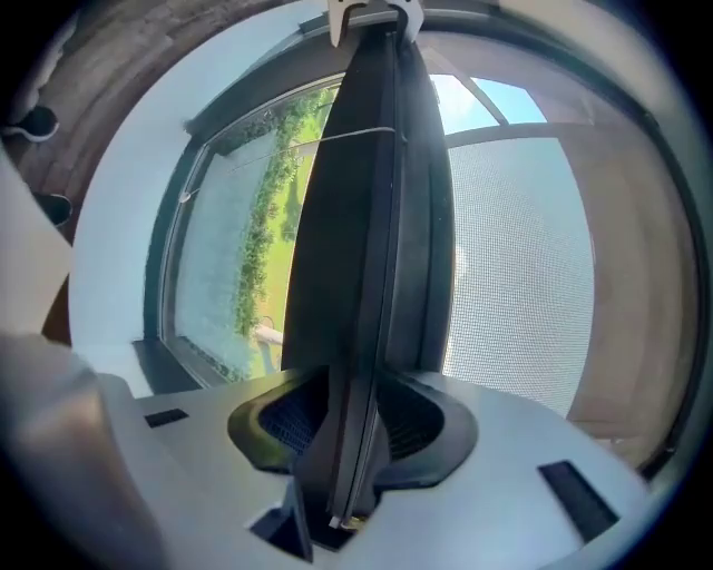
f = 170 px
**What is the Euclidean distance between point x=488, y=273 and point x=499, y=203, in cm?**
around 20.1cm

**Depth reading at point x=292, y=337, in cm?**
around 11.4cm

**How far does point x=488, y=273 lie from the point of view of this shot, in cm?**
around 34.5cm

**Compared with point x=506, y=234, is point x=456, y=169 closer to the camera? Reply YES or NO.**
NO

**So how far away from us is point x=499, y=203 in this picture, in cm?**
around 34.6cm

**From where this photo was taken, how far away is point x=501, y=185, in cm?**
around 34.4cm

